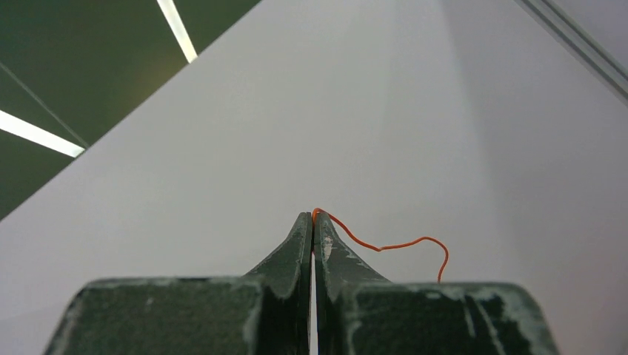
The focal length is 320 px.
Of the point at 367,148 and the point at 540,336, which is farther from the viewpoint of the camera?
the point at 367,148

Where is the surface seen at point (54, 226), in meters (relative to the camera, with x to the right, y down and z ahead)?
(-0.396, 0.072, 0.474)

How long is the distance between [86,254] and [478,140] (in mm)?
685

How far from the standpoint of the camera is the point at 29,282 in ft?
1.509

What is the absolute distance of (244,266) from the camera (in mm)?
507

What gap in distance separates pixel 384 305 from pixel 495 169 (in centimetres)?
64.8

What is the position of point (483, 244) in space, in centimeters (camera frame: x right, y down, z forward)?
(29.5, 11.9, 57.1)

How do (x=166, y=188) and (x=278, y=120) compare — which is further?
(x=278, y=120)

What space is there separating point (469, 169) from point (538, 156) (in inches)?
5.87

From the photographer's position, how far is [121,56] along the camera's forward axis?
173.3 centimetres

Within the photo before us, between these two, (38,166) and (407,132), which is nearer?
(407,132)

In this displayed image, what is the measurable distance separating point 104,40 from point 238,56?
4.890 feet

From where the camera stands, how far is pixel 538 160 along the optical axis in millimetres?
608

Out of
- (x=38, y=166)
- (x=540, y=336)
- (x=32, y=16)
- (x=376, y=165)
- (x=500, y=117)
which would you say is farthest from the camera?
(x=38, y=166)

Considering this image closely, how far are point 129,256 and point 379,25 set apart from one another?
0.586 metres

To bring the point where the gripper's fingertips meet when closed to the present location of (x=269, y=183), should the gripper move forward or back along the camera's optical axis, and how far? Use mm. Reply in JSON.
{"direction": "forward", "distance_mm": 384}

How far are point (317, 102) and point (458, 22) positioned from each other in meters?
0.337

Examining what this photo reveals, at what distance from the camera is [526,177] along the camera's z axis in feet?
1.967

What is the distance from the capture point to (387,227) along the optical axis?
1.814 feet

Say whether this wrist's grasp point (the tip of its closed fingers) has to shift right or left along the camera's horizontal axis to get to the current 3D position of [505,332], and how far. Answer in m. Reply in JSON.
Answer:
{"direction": "right", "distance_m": 0.020}

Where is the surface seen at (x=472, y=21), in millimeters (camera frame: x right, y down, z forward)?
(307, -315, 635)

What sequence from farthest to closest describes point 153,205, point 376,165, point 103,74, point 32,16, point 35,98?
point 103,74 > point 35,98 > point 32,16 > point 376,165 > point 153,205

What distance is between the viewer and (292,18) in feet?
1.899

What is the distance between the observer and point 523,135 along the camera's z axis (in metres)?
0.611

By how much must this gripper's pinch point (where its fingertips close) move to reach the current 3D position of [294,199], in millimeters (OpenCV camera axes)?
(-40, 16, 387)

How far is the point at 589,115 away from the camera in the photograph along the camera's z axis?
636mm

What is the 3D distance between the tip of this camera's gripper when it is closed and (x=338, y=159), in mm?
411
